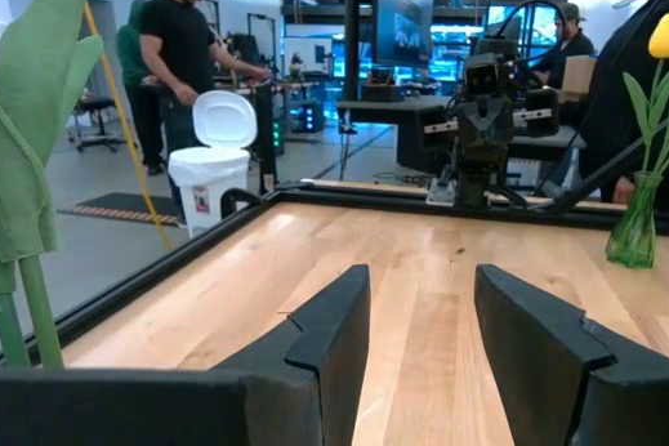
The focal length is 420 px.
Tell me the along-axis distance from the gripper's tips to the leaf at 29,124. Report lengths in centimeters. Return JSON. Answer: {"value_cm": 2.1}
is the leaf at 29,124 left of the jaws
Return JSON. Answer: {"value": true}
